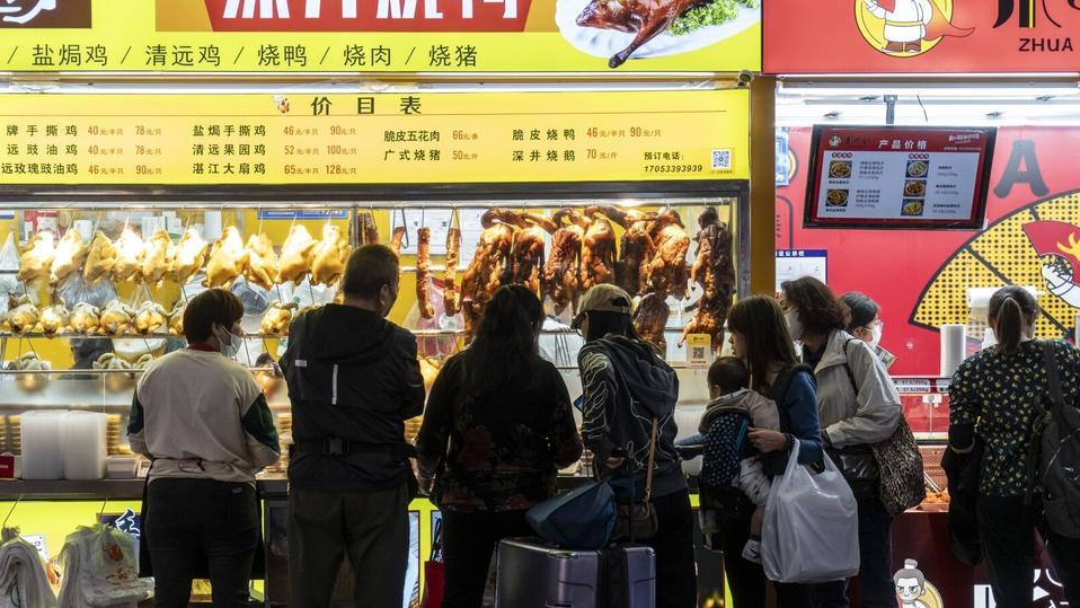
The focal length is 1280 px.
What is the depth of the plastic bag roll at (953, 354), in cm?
661.7
